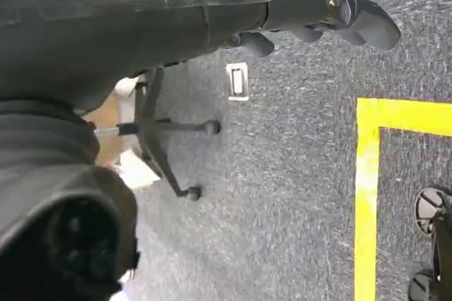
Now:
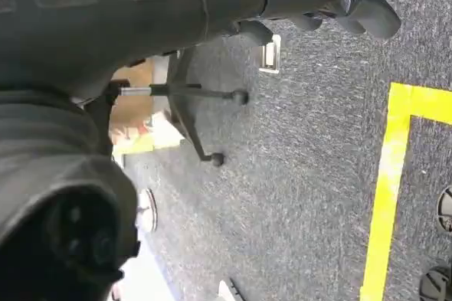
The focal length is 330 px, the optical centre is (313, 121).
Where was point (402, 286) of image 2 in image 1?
[392, 295]
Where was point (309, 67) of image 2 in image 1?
[278, 91]
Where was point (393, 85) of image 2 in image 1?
[359, 100]
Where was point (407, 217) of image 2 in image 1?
[388, 225]
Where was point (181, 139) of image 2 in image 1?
[154, 177]
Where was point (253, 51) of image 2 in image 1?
[221, 81]
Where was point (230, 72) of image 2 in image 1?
[198, 104]
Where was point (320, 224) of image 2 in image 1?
[305, 244]
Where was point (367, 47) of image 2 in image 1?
[331, 67]
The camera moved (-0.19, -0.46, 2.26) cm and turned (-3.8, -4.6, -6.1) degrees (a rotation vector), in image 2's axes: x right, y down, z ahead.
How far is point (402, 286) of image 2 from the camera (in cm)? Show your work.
Match in image 1: (392, 295)
Lens distortion: small
Corrected for the turn = (392, 295) rotated by (3.8, 4.6, 6.1) degrees = (400, 280)
Disparity in y = 280 - 286 = -6 px, too small to triangulate
Estimated depth ~ 80.6 cm
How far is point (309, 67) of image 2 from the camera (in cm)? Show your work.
Match in image 1: (278, 91)
Lens distortion: small
Corrected for the turn = (278, 91) rotated by (3.8, 4.6, 6.1) degrees = (309, 67)
Disparity in x = 309 - 309 = 0 px, too small to triangulate
Estimated depth ~ 96.6 cm
